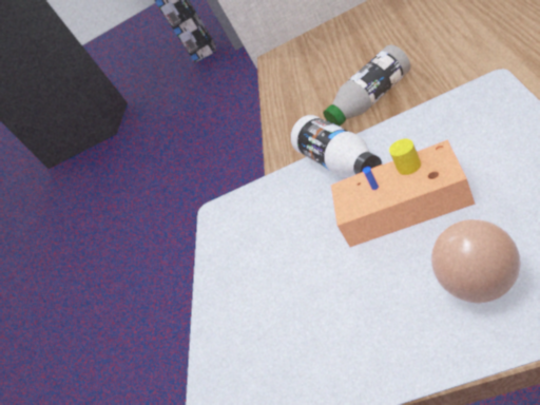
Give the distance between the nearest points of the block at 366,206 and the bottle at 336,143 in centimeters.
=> 0.6 cm
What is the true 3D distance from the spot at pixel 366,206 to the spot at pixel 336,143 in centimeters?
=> 10.2 cm
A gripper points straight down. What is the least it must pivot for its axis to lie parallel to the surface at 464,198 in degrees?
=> 0°
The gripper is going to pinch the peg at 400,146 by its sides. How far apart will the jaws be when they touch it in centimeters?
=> 2.5 cm
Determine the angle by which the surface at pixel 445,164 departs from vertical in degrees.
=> 90°
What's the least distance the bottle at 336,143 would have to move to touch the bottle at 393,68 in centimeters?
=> 1.2 cm
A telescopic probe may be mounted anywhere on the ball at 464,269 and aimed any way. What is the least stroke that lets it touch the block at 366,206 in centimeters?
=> 5.8 cm
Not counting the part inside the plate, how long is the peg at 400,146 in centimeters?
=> 2.7 cm
